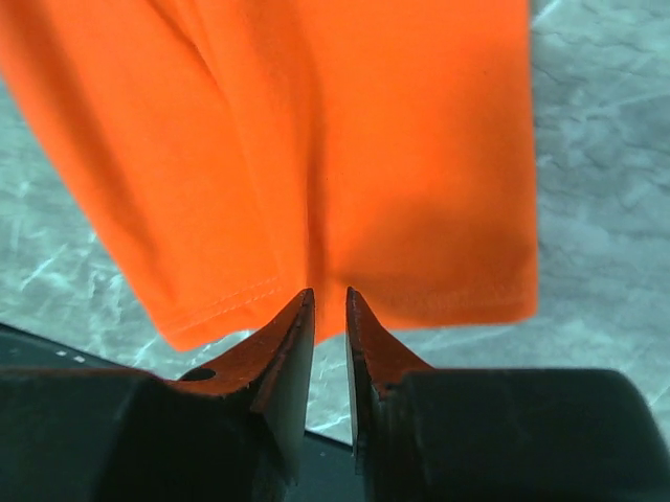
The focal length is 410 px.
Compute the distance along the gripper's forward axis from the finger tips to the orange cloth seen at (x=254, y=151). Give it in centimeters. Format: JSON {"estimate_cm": 4.8}
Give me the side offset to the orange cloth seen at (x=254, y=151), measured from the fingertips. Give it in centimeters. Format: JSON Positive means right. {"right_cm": -2.9}
